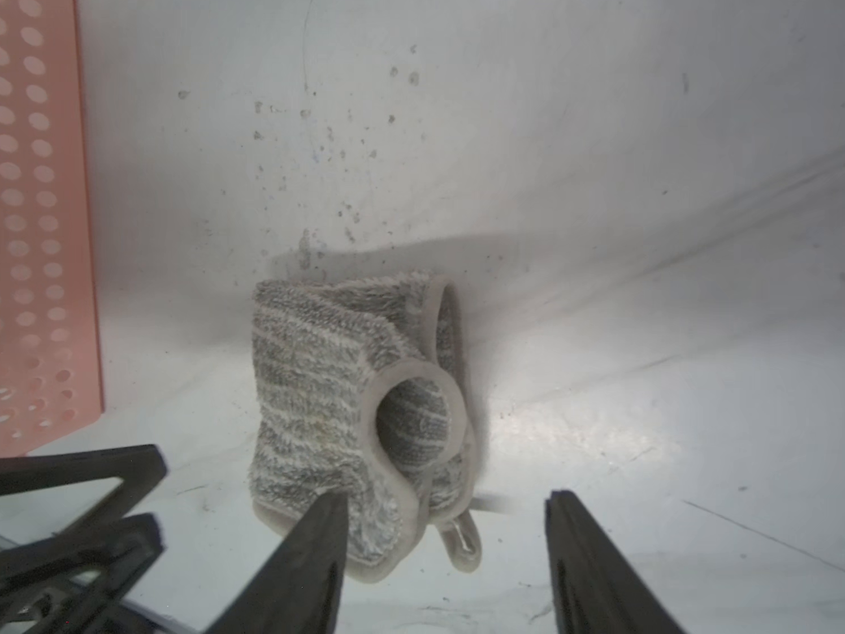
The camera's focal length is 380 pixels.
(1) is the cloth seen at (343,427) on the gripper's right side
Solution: nope
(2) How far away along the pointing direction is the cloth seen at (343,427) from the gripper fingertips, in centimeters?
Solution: 5.4 cm or so.
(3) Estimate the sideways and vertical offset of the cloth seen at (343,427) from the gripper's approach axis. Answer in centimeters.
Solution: Go 4.4 cm left and 2.7 cm down.
